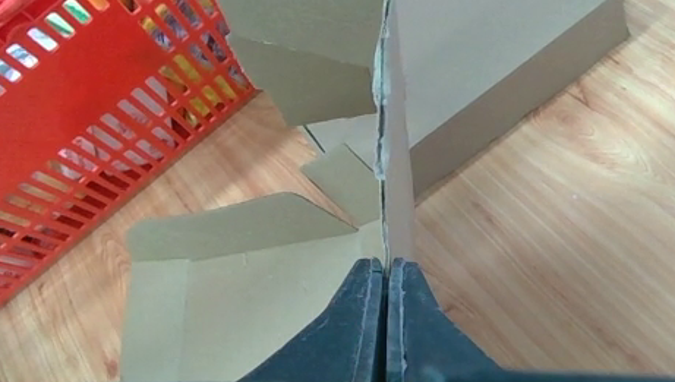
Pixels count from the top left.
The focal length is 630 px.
What's the distance between the point at (325, 278) and the point at (147, 94)?
(A) 9.0 cm
(B) 21.7 cm
(C) 33.7 cm
(D) 14.0 cm
Answer: B
What's the distance between the point at (194, 338) and the point at (406, 366)?
(A) 68.8 cm
(B) 24.2 cm
(C) 34.3 cm
(D) 48.6 cm
Answer: D
What's the distance between the point at (182, 290) and the point at (295, 68)?
(A) 28.7 cm
(B) 40.5 cm
Answer: B
How far does the point at (325, 278) lie from the point of view of this shot?
(A) 77.1 cm
(B) 51.4 cm
Answer: B
How far from the camera would you say the point at (147, 94) is?
(A) 110.7 cm
(B) 77.6 cm
(C) 54.5 cm
Answer: C
Is the point at (406, 366) or is the point at (182, 290) the farther one from the camera?
(A) the point at (406, 366)
(B) the point at (182, 290)
Answer: B
